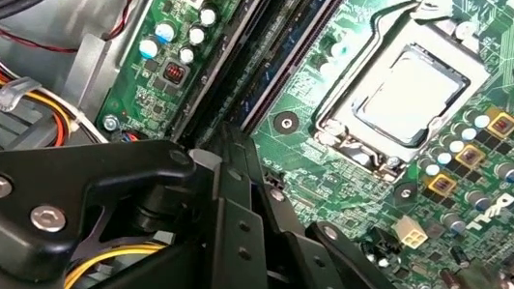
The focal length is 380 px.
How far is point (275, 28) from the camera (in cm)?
16.0
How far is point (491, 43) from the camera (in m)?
0.161
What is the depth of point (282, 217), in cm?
11.8
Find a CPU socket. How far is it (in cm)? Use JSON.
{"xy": [414, 75], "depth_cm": 16.5}
